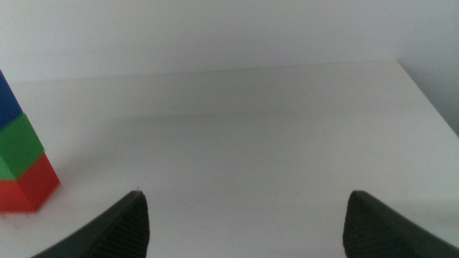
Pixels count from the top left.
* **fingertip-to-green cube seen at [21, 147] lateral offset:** 0.226 m to the left
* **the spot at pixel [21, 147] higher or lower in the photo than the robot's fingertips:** higher
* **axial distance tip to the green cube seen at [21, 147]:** 0.213 m
